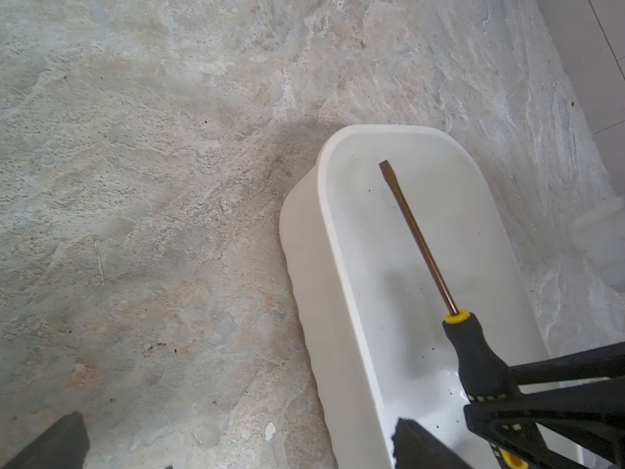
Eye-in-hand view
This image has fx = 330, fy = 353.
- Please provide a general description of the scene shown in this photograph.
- A flat-bladed screwdriver is positioned over an open, round-cornered container, with dark gripper fingers at its handle. The container rests on a mottled, stone-like surface scattered with small specks. A pale, blurred object is partly visible at the right edge.
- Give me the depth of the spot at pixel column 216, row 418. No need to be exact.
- 186 mm
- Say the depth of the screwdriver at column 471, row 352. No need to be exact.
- 229 mm
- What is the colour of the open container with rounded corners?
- White
